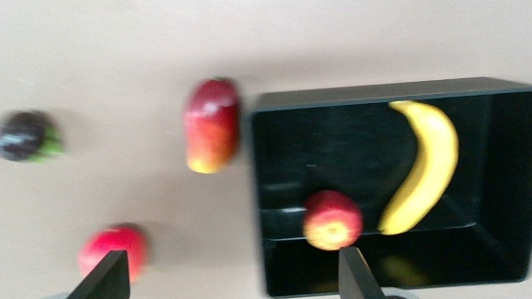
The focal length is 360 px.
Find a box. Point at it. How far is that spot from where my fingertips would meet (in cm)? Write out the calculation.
Where the fingertips would meet: pixel (236, 256), depth ≈ 16.4 cm
Box: pixel (341, 140), depth ≈ 47.1 cm
Forward = object depth − fingertip depth = 47.1 − 16.4 = 30.7 cm
Right of the fingertips ≈ 11.9 cm
Down from the fingertips ≈ -3.8 cm
Total distance = √(forward² + right² + down²) = √(30.7² + 11.9² + (-3.8)²) = 33.1 cm
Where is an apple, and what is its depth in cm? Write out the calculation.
Location: (332, 221)
Edge pixels: (333, 190), (333, 249)
Size in the image = 249 − 190 = 59 px
True size ≈ 7.4 cm
Distance from the camera = focal length × true size ÷ size in the image = 360 × 7.4 ÷ 59 = 45.2 cm
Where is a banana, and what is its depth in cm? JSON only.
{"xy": [422, 189], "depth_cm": 45.6}
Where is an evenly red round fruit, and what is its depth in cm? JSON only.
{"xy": [115, 237], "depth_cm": 46.9}
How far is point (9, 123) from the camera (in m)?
0.415
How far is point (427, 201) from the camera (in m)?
0.460
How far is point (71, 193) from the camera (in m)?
0.493
